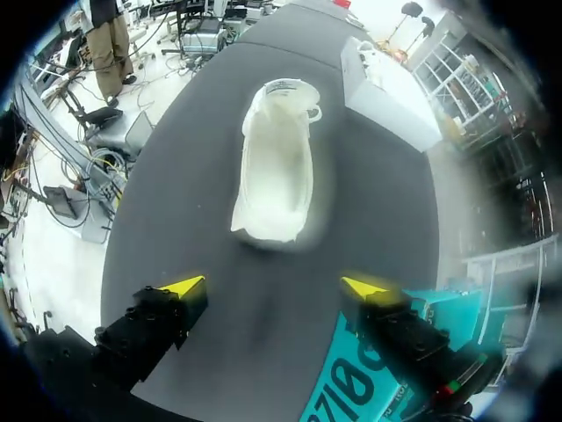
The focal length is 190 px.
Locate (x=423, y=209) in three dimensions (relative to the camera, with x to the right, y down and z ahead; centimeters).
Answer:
(37.3, -0.9, 35.4)

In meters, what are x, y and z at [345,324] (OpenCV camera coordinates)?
(0.107, 0.169, 0.230)

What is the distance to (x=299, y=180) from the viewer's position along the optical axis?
0.21 meters

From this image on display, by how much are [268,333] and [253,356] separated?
4.7 centimetres

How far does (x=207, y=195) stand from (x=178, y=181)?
0.05 m

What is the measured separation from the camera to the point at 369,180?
0.33 metres

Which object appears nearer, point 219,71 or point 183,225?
point 183,225

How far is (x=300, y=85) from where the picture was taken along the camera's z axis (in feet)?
0.52

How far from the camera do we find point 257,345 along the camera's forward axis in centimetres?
22.2

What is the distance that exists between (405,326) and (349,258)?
0.797 feet

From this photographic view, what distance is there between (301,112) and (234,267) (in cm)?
21.4

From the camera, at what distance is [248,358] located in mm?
214

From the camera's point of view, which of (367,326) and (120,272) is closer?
(367,326)

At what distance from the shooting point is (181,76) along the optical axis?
3.982ft

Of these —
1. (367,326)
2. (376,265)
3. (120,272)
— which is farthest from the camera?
(376,265)

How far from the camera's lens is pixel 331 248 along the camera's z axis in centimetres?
27.9

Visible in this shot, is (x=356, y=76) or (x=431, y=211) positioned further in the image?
(x=431, y=211)

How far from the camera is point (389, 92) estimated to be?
29.4 centimetres

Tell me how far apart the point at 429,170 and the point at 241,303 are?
23.64 inches

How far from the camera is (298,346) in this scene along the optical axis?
0.759 ft

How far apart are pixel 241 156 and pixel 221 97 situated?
15.4 cm

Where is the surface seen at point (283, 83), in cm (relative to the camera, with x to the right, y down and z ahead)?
(0.8, -13.0, 15.3)

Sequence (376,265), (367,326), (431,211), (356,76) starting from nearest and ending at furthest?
(367,326) → (376,265) → (356,76) → (431,211)
